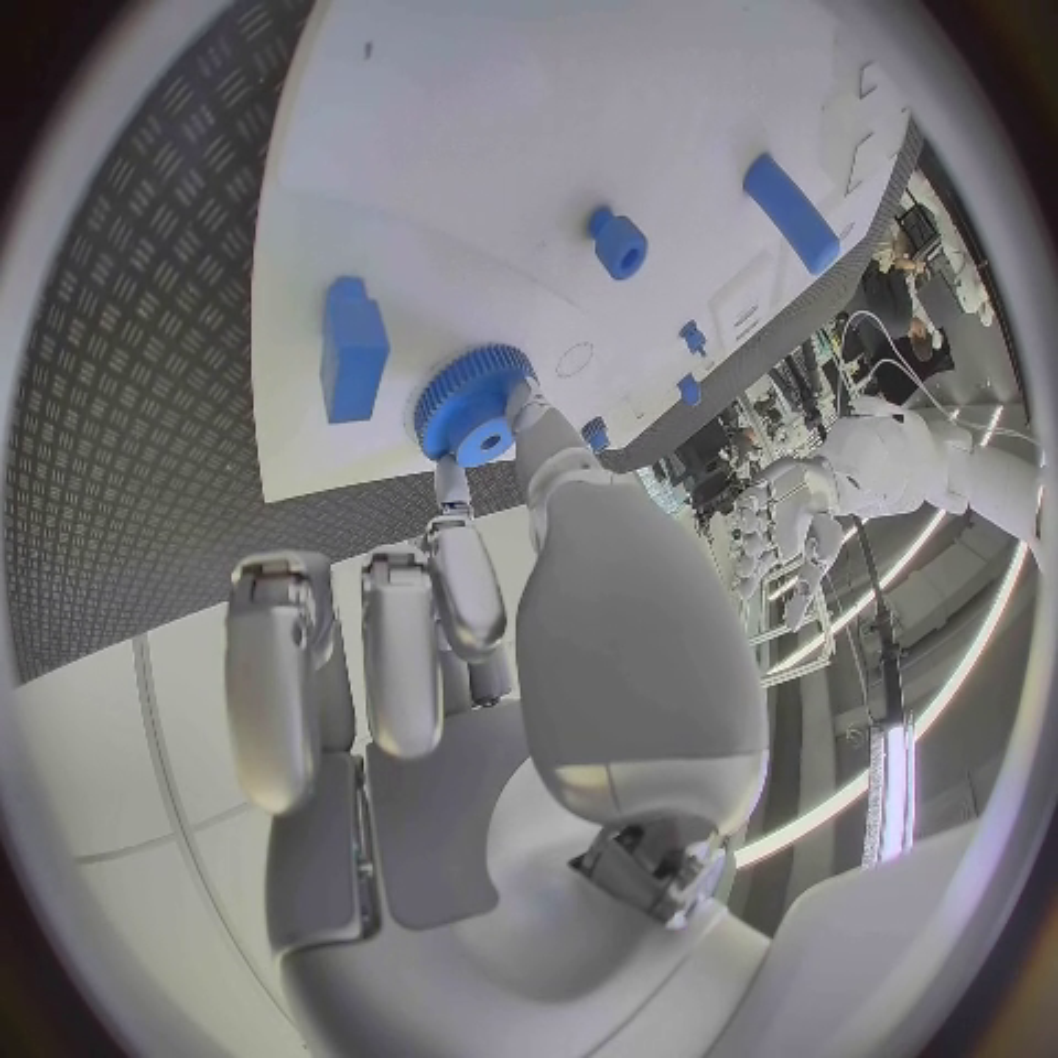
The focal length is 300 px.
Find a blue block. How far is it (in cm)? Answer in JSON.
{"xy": [353, 331], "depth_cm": 5.4}
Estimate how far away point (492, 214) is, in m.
0.061
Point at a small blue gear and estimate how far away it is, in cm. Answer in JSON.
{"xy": [461, 413], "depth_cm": 11.9}
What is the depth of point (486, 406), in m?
0.119
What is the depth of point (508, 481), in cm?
28.7
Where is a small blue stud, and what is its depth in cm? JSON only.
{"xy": [618, 243], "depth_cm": 6.2}
